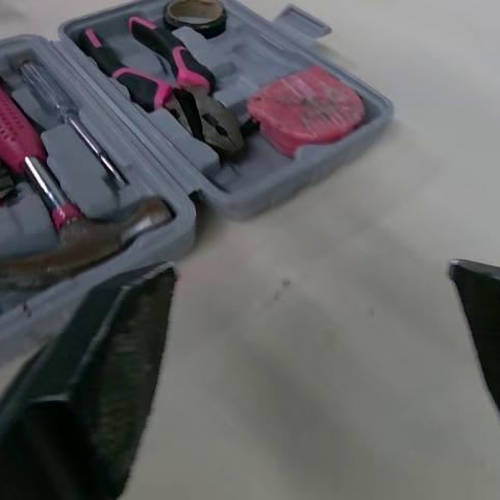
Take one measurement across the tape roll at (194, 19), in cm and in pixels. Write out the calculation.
Actual size ≈ 4.2 cm
Edges: (164, 19), (226, 19)
Size in pixels = 226 - 164 = 62 px
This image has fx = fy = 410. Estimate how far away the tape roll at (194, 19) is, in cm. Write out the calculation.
Distance = focal length * actual size / size in pixels = 410 * 4.2 / 62 = 27.8 cm
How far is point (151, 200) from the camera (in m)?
0.182
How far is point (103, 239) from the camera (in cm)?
16.7
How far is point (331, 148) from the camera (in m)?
0.203
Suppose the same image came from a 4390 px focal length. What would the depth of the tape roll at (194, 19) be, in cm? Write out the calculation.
Distance = focal length * actual size / size in pixels = 4390 * 4.2 / 62 = 297.4 cm
